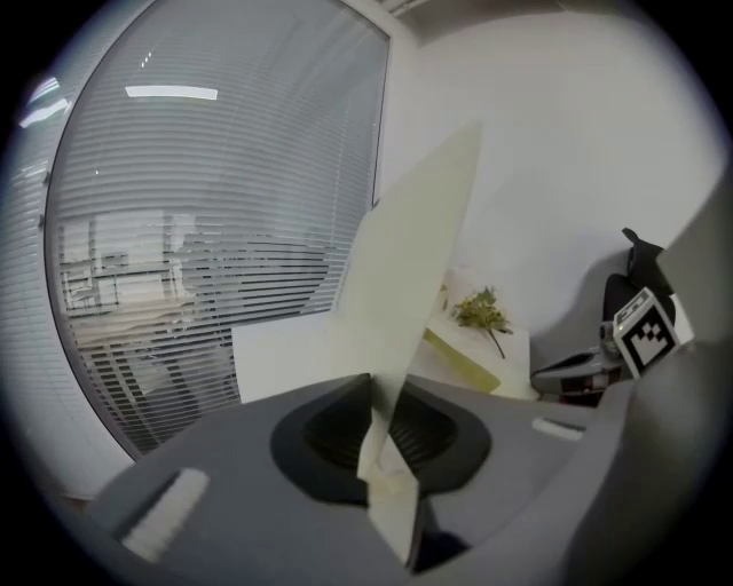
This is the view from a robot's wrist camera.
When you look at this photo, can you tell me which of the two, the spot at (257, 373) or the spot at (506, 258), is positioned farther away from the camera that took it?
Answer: The spot at (506, 258).
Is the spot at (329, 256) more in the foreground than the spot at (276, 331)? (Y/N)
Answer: N.
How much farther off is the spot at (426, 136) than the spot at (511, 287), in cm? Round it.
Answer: It's 15 cm deeper.
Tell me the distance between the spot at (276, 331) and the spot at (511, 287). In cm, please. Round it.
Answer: About 80 cm apart.
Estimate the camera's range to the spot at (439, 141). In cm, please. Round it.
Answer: About 65 cm.
